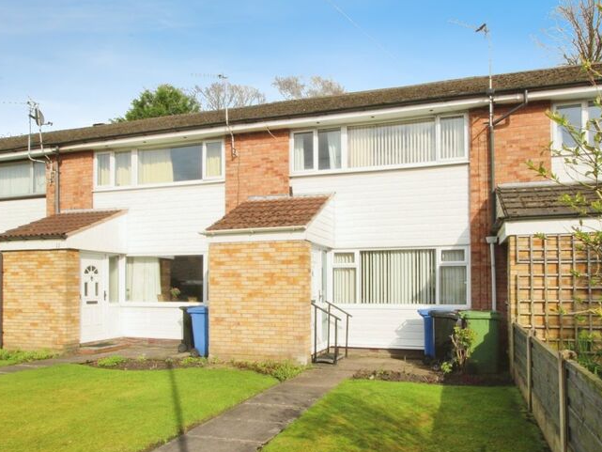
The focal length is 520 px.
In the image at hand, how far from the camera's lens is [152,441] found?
219 inches

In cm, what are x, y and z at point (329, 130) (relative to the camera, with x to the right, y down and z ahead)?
(70, -231, 1260)

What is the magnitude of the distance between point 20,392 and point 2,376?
5.55 feet

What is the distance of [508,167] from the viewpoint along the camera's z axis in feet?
35.3

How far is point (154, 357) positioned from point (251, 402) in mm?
4627

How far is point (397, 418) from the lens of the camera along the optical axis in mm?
6169

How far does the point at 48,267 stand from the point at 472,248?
9605 millimetres

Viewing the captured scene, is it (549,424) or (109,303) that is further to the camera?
(109,303)

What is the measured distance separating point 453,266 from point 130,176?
900cm

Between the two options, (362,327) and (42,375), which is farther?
(362,327)

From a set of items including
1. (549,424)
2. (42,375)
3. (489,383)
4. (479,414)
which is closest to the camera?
(549,424)

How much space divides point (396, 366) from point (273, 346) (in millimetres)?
2397

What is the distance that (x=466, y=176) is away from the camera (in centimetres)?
1114

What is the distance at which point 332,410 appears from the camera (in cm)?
664

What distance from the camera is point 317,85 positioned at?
33176 mm

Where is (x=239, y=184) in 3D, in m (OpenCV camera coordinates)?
(-1.51, -1.02, 13.09)

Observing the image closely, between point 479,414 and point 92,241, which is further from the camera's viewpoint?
point 92,241

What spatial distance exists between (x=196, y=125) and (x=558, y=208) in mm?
8757

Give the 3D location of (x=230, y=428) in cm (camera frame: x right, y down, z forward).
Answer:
(-81, 235, 605)

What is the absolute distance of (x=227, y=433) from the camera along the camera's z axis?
5827 mm

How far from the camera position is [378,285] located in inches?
462

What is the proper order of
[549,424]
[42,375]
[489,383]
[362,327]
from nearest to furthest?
[549,424] → [489,383] → [42,375] → [362,327]

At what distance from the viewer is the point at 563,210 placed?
844 centimetres
